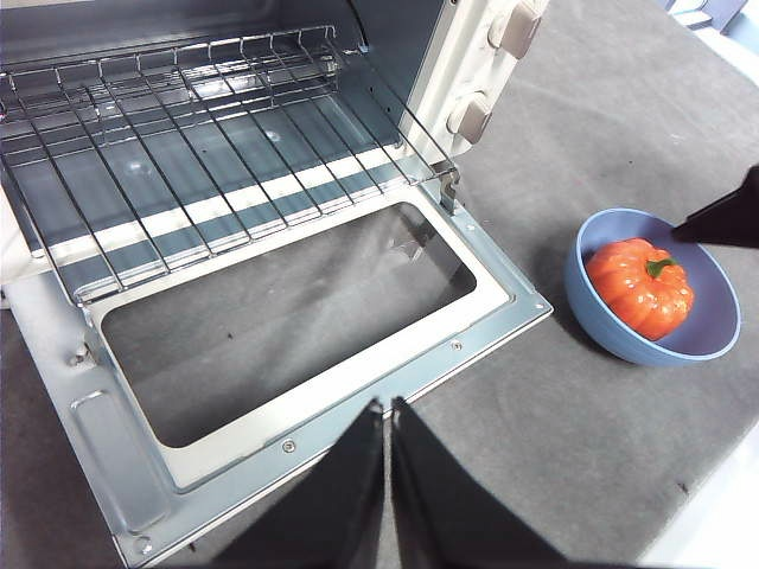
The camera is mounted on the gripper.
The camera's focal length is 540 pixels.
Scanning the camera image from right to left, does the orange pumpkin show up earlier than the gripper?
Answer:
yes
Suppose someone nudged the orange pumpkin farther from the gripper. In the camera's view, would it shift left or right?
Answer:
right
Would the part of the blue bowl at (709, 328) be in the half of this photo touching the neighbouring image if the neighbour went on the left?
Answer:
no
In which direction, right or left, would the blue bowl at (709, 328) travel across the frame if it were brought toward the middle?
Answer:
left
